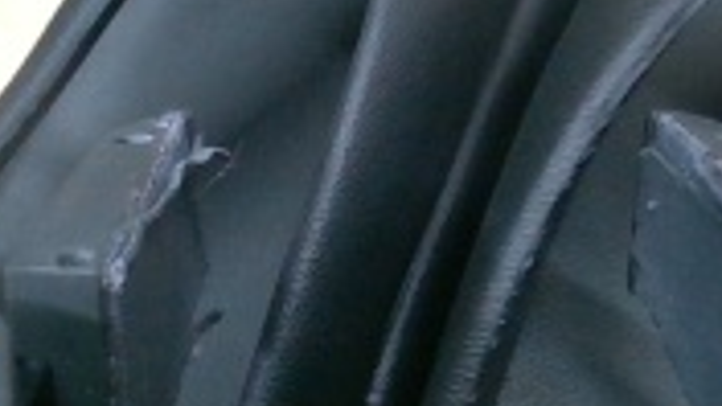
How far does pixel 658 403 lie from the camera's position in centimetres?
14.3

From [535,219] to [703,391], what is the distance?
3.0 centimetres

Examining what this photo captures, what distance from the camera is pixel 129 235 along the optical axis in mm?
76

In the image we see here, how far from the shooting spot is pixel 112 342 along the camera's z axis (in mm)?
72

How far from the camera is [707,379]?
0.087 metres

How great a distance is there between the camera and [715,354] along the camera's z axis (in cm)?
8.5

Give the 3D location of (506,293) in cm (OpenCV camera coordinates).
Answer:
(1.7, 1.1, 10.9)

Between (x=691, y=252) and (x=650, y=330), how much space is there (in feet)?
0.207

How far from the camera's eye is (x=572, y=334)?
15.3cm

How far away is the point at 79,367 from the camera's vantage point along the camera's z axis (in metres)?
0.072

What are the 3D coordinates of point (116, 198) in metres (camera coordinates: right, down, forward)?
(-0.022, 0.000, 0.082)

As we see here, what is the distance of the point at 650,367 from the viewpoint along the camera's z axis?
14.5cm

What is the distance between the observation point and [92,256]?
72mm

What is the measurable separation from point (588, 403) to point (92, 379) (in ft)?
0.316

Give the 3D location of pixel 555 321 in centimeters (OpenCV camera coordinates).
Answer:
(3.3, 2.0, 15.4)

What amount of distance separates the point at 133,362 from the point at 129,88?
0.112 metres

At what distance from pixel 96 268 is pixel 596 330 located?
10.2 cm
